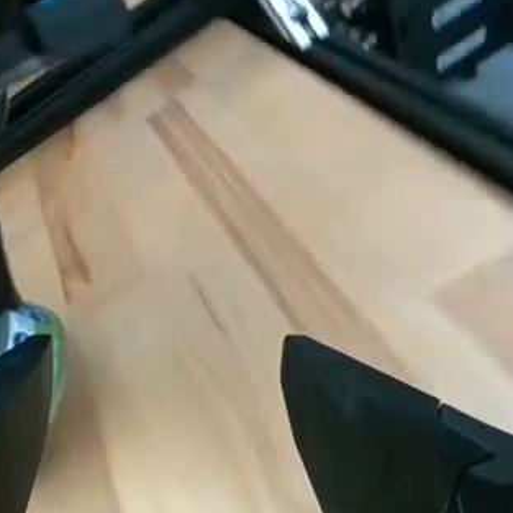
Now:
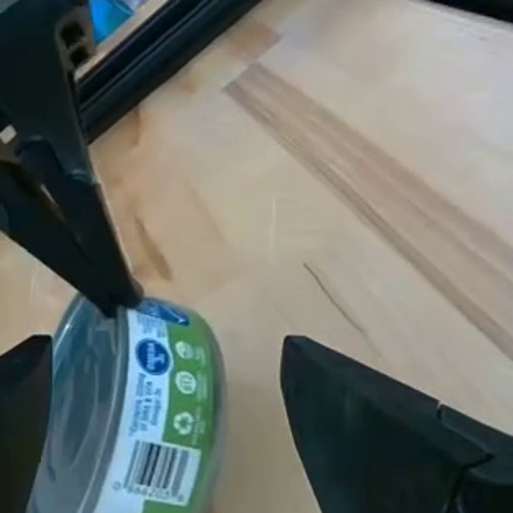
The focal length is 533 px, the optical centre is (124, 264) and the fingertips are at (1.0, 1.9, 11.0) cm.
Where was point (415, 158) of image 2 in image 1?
[278, 200]
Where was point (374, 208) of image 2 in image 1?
[244, 237]
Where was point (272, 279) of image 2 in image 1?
[166, 287]
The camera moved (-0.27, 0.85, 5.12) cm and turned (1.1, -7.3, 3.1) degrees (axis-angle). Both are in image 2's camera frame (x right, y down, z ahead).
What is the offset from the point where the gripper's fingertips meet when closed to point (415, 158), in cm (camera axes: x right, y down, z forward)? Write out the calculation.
Same point in image 1: (278, 200)
Lens distortion: small
Without the rotation = (278, 200) rotated by (-1.1, 7.3, -3.1) degrees = (351, 197)
Shift in x = 351 - 415 = -64 px
Pixels from centre = 351 - 124 = 227 px
Depth = (focal length * move right - pixels from centre * move ahead) / shift = (533 * (-0.27) - 227 * 5.12) / (-64) = (-143.91 - 1162.24) / (-64) = -1306.15 / (-64) = 20.4 cm
Right of the camera = (x - centre x) * depth / focal length = (415 - 124) * 20.4 / 533 = 11.1 cm
Down from the camera = (y - centre y) * depth / focal length = (158 - 264) * 20.4 / 533 = -4.1 cm
From the fingertips = (right, down, depth) - fingertips = (11.1, -4.1, 20.4) - (1.0, 1.9, 11.0) = (10.1, -6.0, 9.4) cm
Between the fingers? no
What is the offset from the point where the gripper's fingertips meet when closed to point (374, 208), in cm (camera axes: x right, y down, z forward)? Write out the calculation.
Same point in image 1: (244, 237)
Lens distortion: small
Without the rotation = (244, 237) rotated by (-1.1, 7.3, -3.1) degrees = (316, 238)
Shift in x = 316 - 374 = -58 px
Pixels from centre = 316 - 124 = 192 px
Depth = (focal length * move right - pixels from centre * move ahead) / shift = (533 * (-0.27) - 192 * 5.12) / (-58) = (-143.91 - 983.04) / (-58) = -1126.95 / (-58) = 19.4 cm
Right of the camera = (x - centre x) * depth / focal length = (374 - 124) * 19.4 / 533 = 9.1 cm
Down from the camera = (y - centre y) * depth / focal length = (208 - 264) * 19.4 / 533 = -2.0 cm
From the fingertips = (right, down, depth) - fingertips = (9.1, -2.0, 19.4) - (1.0, 1.9, 11.0) = (8.1, -3.9, 8.4) cm
Between the fingers? no
